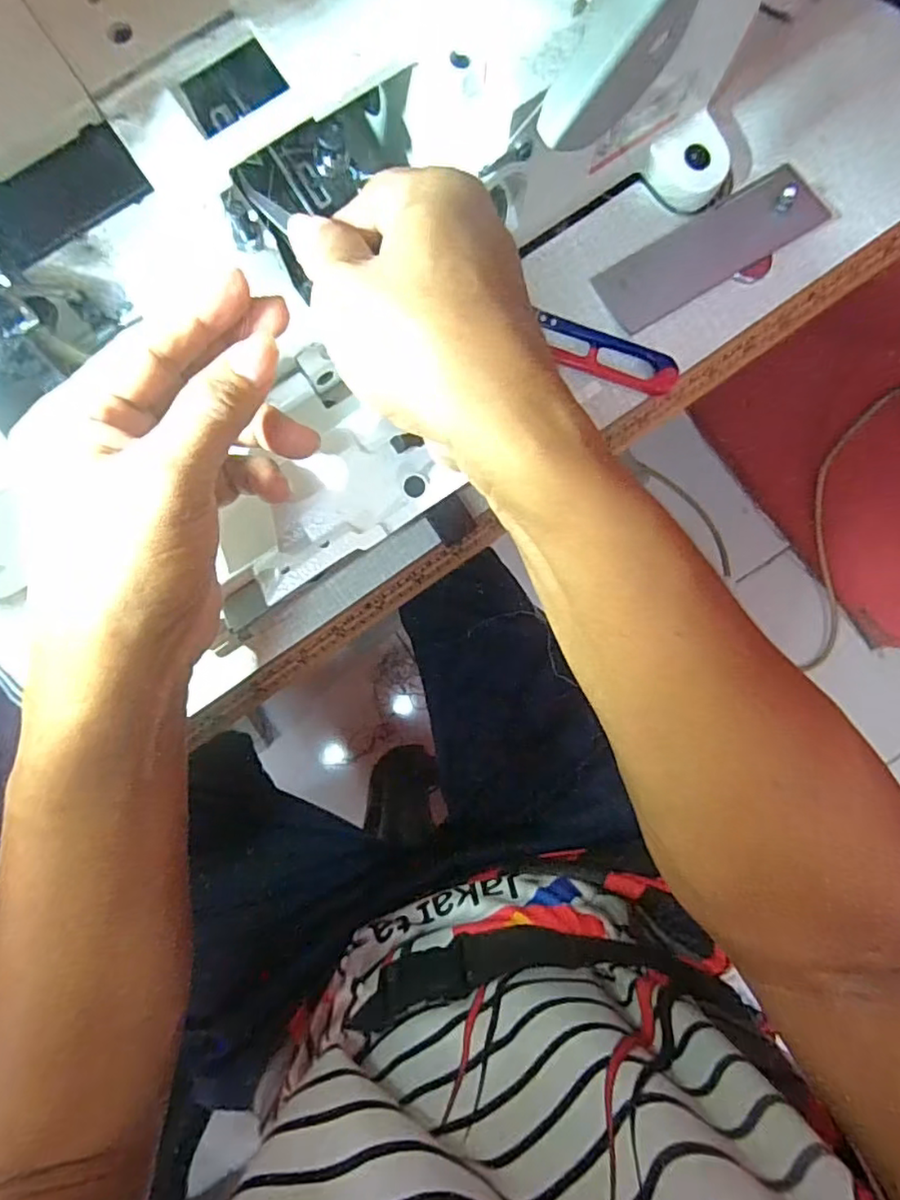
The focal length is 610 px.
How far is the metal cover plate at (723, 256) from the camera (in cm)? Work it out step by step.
Edge pixels: (607, 308), (811, 189)
True span ~ 12.6 cm
Span in the image = sqrt((811 - 607)**2 + (308 - 189)**2) = 236 px
Distance from the camera = focal length * true span / span in the image = 610 * 12.6 / 236 = 32.6 cm
